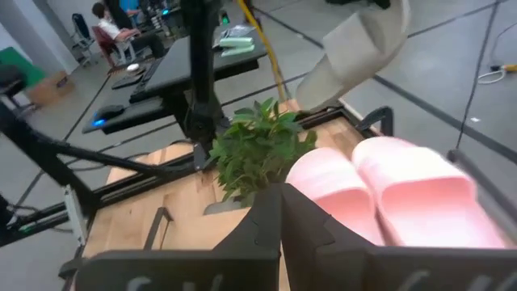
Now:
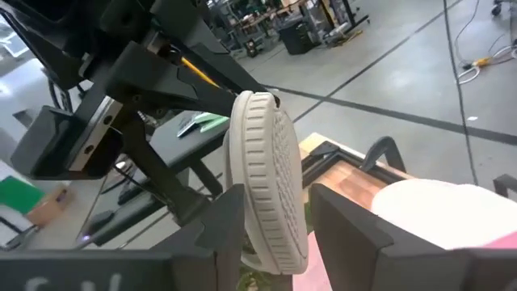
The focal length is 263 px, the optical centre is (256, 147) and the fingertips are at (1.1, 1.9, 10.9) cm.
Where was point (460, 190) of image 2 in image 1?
[417, 150]
